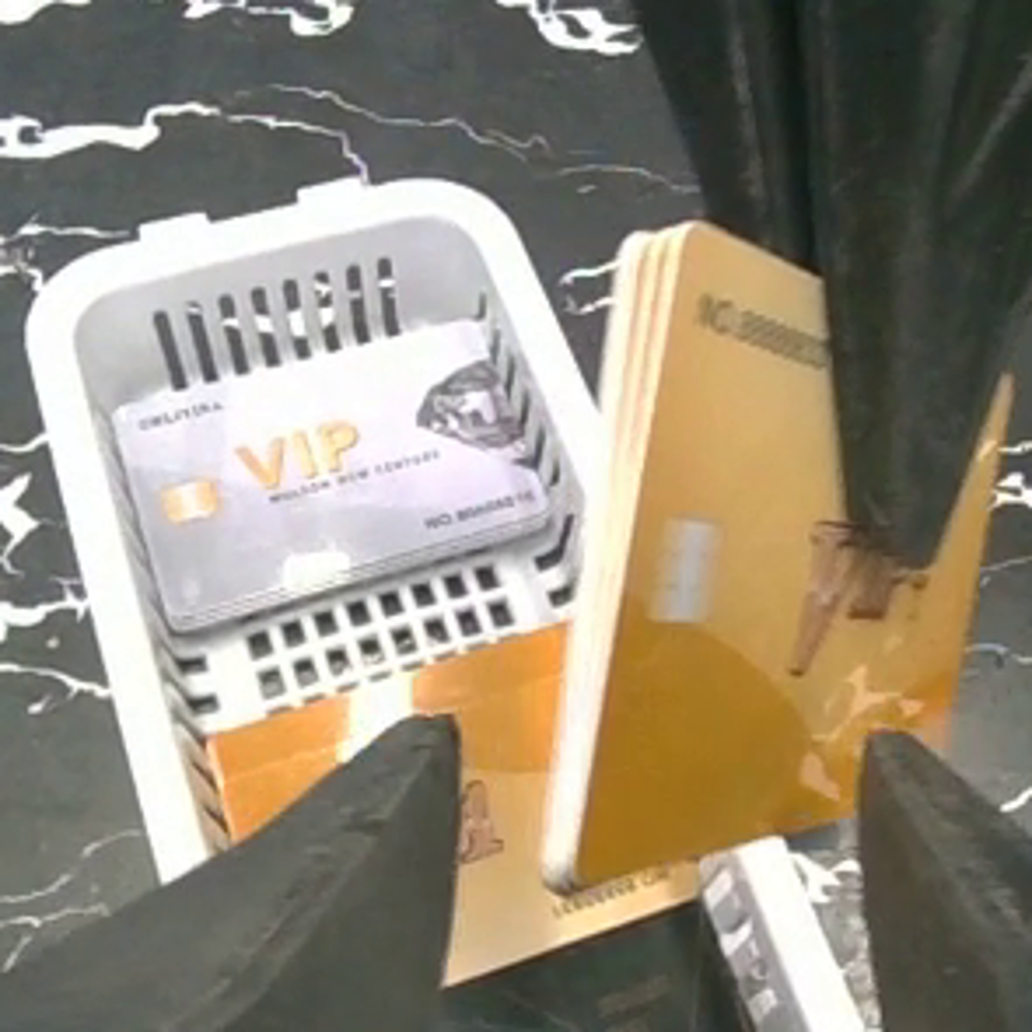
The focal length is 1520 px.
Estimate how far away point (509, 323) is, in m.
0.332
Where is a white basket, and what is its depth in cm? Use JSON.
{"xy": [211, 302], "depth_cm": 33.8}
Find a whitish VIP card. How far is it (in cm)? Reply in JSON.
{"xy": [334, 470], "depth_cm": 33.8}
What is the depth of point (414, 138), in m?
0.400
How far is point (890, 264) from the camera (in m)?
0.134
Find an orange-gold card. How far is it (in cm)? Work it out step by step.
Pixel: (778, 645)
Opposite edges: (751, 836), (818, 280)
Span in pixels = sqrt((818 - 751)**2 + (836 - 280)**2) = 560 px
True span ~ 5.2 cm
Depth = focal length * true span / span in pixels = 1520 * 5.2 / 560 = 14.1 cm
